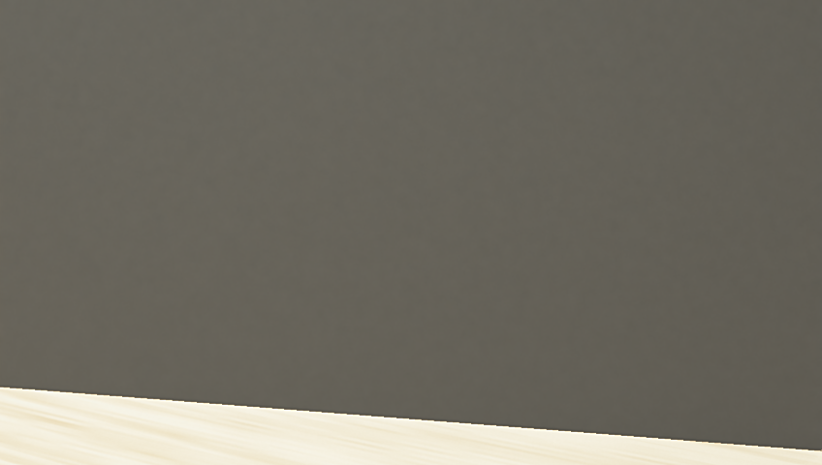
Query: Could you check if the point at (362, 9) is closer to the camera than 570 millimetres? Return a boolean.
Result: True
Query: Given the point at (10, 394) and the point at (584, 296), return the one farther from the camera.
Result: The point at (10, 394)
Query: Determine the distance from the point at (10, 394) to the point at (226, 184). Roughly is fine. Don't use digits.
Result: One hundred fifty-eight millimetres
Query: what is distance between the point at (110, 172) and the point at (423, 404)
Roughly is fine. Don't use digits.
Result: One hundred fifty-eight millimetres
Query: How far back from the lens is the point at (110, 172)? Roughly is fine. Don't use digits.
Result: Three hundred seventy-three millimetres
